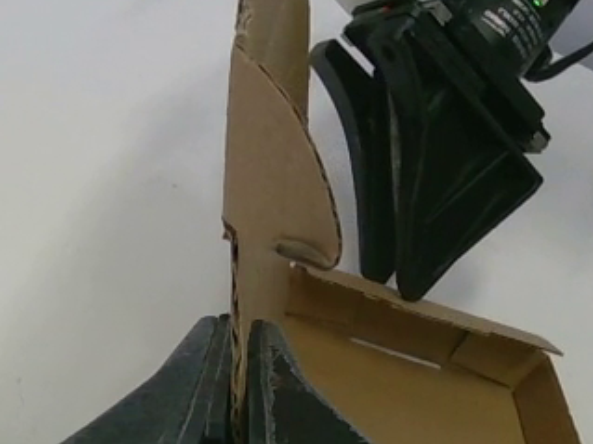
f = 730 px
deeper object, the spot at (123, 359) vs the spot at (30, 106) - the spot at (30, 106)
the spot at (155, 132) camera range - 44.1 centimetres
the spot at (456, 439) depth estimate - 32.3 centimetres
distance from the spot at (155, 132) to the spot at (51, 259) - 11.9 centimetres
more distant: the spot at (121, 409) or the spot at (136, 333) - the spot at (136, 333)
